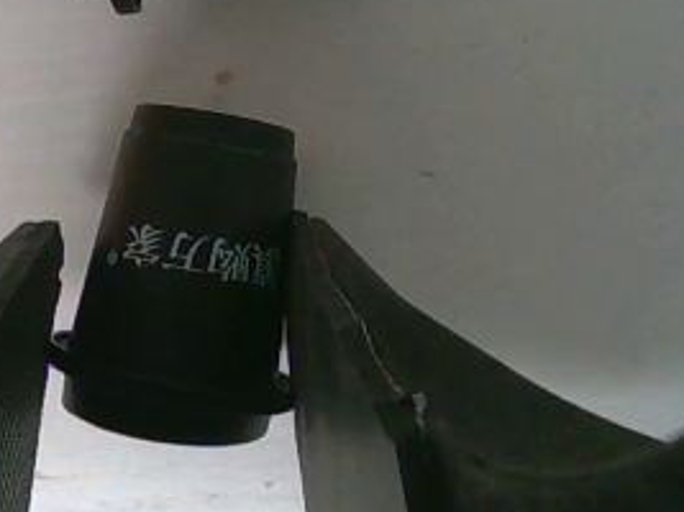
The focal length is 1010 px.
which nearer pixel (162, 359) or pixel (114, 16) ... pixel (162, 359)
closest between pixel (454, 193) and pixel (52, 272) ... pixel (52, 272)
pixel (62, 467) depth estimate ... 6.6 inches
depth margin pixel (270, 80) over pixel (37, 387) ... 1.0 inches
